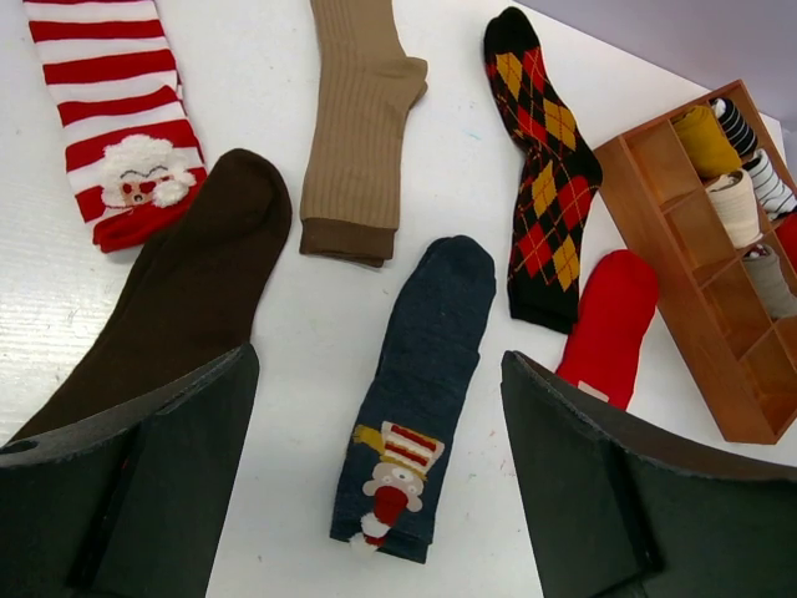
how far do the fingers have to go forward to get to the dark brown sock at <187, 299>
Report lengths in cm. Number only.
12
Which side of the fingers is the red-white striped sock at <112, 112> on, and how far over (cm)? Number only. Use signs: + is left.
+18
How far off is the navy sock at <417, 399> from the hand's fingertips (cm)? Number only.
23
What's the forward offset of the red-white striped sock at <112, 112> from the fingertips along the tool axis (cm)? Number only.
21
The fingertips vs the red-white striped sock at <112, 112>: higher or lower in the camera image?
Lower
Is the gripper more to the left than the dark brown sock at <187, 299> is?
No
